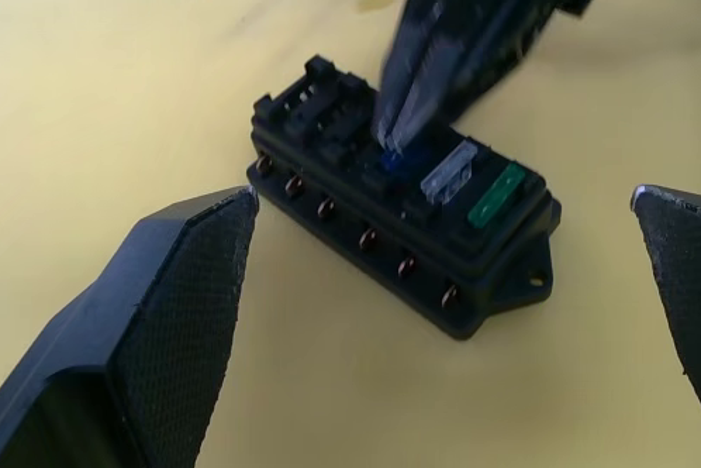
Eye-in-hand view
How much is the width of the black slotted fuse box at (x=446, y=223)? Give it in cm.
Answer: 5.0 centimetres.
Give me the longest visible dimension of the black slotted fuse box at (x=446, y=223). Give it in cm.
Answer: 10.4 centimetres.
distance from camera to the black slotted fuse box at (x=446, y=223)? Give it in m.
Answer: 0.148 metres.
